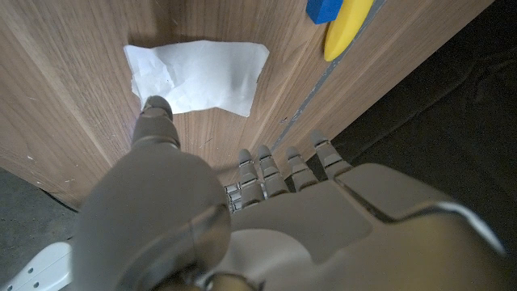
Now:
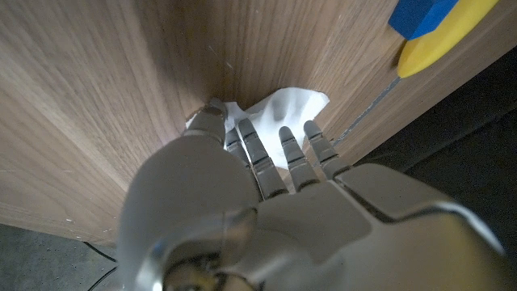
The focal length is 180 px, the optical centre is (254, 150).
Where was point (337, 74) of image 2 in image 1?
[274, 50]
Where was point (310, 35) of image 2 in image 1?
[241, 9]
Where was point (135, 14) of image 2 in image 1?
out of view
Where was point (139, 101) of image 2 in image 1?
[98, 40]
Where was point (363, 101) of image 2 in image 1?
[305, 82]
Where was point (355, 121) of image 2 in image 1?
[303, 102]
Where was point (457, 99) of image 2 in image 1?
[396, 99]
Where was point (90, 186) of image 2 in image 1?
[53, 120]
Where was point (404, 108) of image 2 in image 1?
[347, 98]
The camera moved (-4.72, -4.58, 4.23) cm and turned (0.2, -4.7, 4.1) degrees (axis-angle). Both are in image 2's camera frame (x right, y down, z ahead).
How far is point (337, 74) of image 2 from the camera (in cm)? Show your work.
In image 1: (274, 50)
Lens distortion: small, but non-square pixels can throw off triangulation
Depth by eye ≈ 17.7 cm
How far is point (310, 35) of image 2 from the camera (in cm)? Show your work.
In image 1: (241, 9)
Lens distortion: small, but non-square pixels can throw off triangulation
Depth by eye ≈ 13.0 cm
